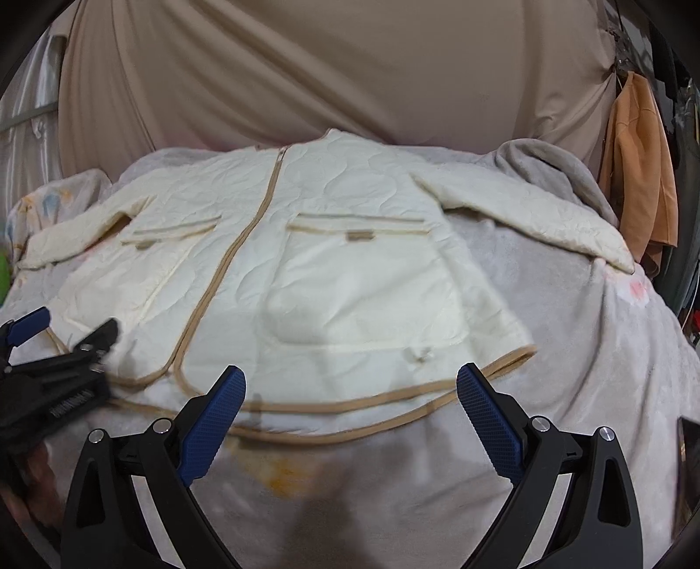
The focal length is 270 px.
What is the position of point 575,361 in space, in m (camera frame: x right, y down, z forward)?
(0.201, 0.060, 0.178)

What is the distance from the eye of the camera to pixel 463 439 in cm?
13.9

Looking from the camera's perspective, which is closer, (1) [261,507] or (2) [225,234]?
(1) [261,507]

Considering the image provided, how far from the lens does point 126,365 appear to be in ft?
0.47

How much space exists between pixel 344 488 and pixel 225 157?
0.61m

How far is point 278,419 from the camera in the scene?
0.14 meters

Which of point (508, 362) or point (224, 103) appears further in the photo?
point (224, 103)

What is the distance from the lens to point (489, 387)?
3.46 inches

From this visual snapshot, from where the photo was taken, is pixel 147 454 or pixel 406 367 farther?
pixel 406 367

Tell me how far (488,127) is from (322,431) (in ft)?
2.35

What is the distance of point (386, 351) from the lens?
17.1 centimetres

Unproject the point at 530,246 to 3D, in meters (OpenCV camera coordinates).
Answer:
(0.251, -0.068, 0.320)

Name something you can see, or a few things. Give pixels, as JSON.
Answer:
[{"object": "orange garment", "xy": [638, 175]}]

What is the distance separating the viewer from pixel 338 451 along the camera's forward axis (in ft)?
0.45

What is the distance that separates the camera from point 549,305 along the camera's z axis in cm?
23.6

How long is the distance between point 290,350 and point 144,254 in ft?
0.75

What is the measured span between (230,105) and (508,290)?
2.180 ft

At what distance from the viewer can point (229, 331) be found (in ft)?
0.58
